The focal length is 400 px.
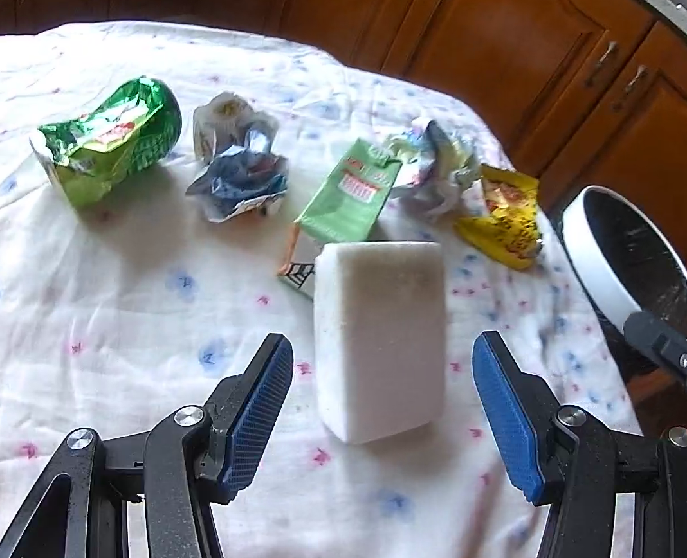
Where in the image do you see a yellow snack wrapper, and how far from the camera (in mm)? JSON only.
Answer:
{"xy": [504, 216], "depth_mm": 245}

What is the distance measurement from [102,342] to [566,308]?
0.29m

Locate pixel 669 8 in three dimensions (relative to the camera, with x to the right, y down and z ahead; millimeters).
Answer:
(542, -443, 370)

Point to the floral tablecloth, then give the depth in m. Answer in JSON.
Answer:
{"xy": [44, 306], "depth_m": 0.152}

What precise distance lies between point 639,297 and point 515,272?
0.27 m

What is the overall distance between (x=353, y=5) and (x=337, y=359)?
96.3 centimetres

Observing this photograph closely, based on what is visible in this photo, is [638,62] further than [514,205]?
Yes

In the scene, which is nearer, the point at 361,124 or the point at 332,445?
the point at 332,445

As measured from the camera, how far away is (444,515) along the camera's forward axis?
0.514 feet

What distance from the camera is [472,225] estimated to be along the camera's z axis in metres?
0.27

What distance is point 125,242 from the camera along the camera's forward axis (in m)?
0.19

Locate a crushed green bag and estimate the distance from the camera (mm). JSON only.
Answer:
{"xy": [108, 142], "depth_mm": 172}

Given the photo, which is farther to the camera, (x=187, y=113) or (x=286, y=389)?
(x=187, y=113)

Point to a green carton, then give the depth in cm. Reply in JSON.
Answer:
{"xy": [349, 197], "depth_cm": 19.4}

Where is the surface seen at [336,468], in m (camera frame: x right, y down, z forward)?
(-0.005, 0.084, 0.160)

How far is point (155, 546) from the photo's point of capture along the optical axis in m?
0.05

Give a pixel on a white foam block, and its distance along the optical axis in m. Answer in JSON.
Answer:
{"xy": [378, 338], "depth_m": 0.147}

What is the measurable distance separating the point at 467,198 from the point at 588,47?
552 mm

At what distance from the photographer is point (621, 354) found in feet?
0.91

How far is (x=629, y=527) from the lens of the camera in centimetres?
17.0

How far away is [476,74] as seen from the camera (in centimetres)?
71.9

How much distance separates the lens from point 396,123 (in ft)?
1.09

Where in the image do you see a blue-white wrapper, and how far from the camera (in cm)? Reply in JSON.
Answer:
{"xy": [240, 180], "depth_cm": 20.4}
